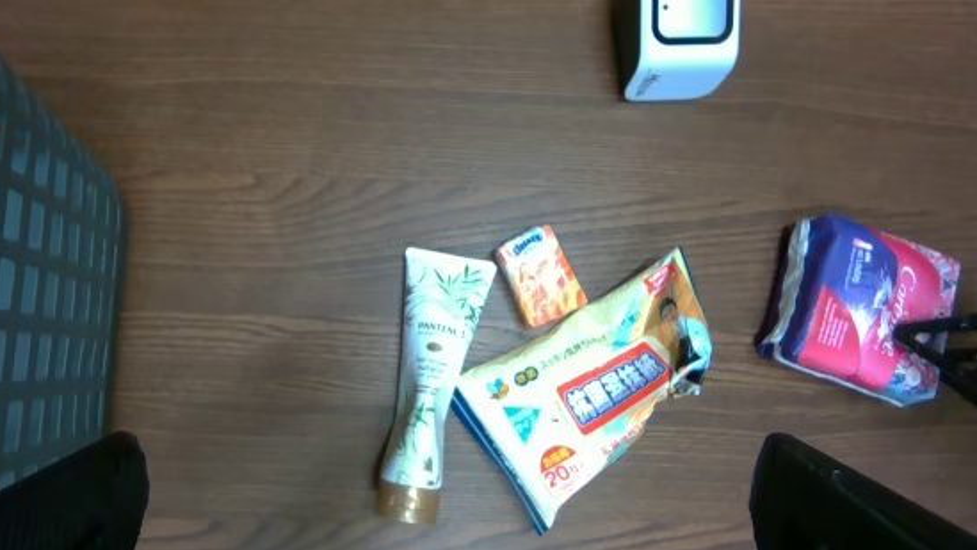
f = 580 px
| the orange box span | 0.074 meters |
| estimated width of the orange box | 0.052 meters |
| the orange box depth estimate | 0.483 meters |
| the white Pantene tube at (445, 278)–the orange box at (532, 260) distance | 0.074 meters |
